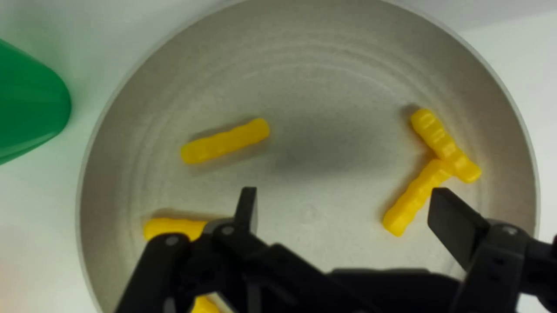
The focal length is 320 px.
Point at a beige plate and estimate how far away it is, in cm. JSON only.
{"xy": [313, 83], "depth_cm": 19.2}
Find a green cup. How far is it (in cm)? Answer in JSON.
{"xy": [30, 102], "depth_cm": 15.1}
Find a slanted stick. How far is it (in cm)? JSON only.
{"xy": [415, 200], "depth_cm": 19.4}
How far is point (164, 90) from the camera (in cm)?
17.8
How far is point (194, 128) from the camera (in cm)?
19.4
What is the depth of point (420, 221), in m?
0.207
